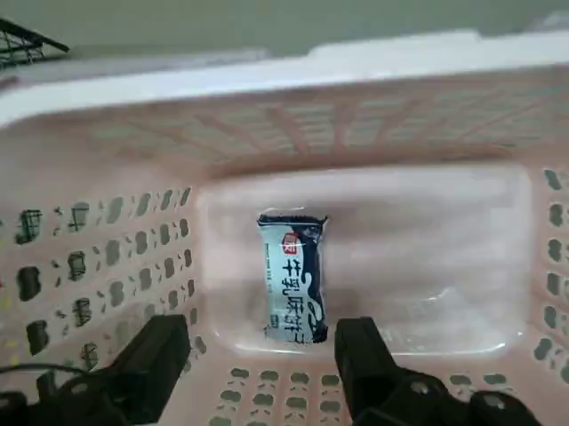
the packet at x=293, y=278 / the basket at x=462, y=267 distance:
120 millimetres
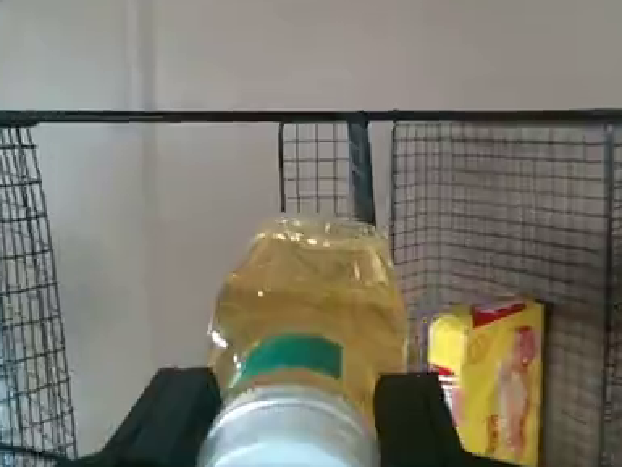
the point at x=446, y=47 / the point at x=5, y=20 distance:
1137 millimetres
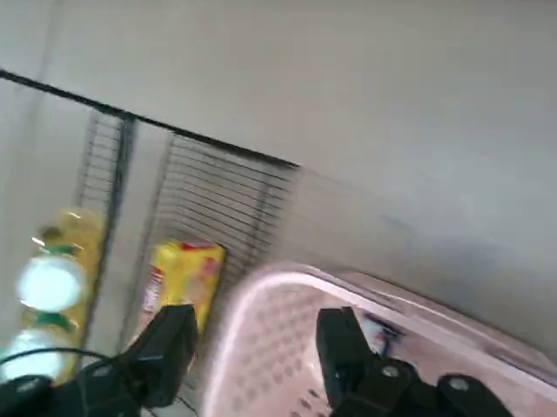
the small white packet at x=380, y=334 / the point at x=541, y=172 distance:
227 millimetres
